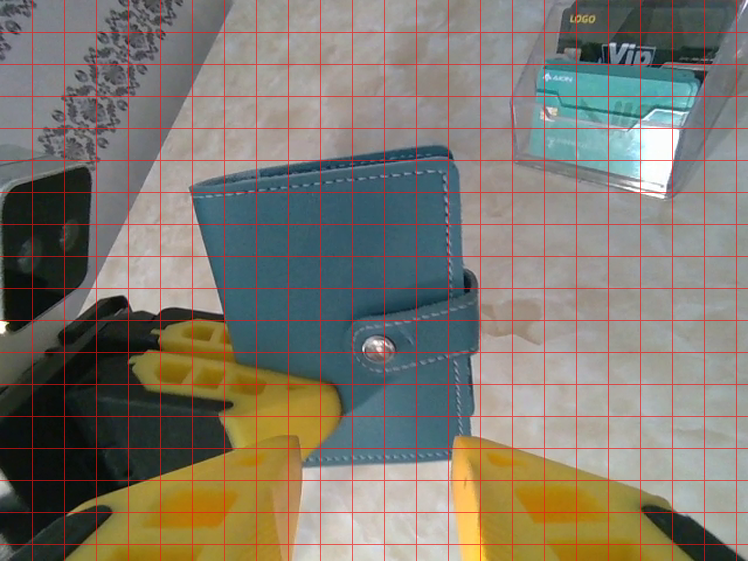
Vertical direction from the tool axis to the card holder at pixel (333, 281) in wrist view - Up.
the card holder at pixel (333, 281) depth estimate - 13.5 cm.
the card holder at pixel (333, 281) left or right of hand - Left.
